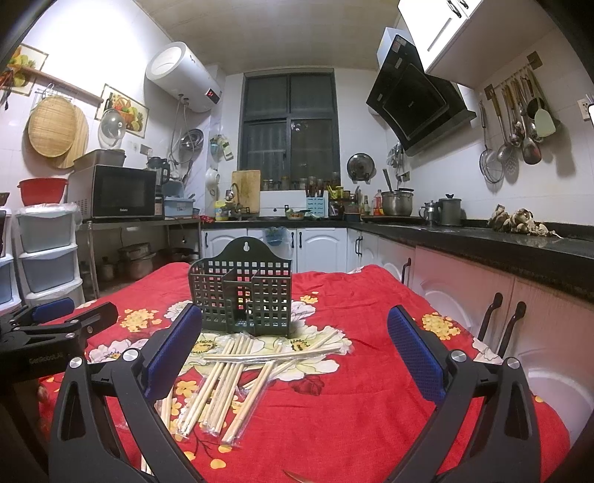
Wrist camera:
The real-world distance between point column 281, row 120 and point column 469, row 234 is approximately 2594 millimeters.
The distance from the camera to point column 469, row 234 is 315 millimeters.
Point column 312, row 303 sits 493 millimeters from the camera.
From the viewpoint of this photo, point column 440, row 360 is 63 millimeters away.
The range from the camera to point column 109, row 229 is 1175 millimeters.
distance from point column 312, row 303 to point column 269, row 115 is roughly 2585 millimeters
The camera sees point column 269, row 115 at a depth of 2429 millimeters.
In this image, the depth of point column 281, row 120 is roughly 2422 millimeters.
